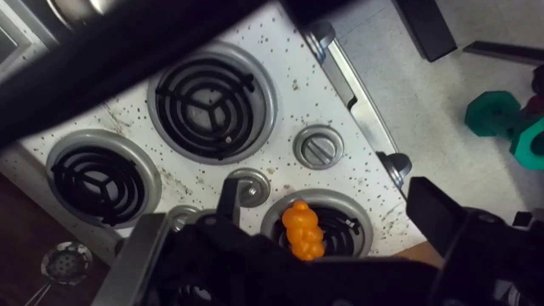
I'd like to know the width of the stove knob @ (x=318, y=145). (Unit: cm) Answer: 5.3 cm
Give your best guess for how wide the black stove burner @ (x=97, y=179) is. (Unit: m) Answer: 0.104 m
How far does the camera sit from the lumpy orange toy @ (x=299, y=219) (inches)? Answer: 13.1 in
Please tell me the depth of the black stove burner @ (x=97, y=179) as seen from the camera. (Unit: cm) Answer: 36.3 cm
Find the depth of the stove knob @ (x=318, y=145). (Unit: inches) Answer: 13.2 in
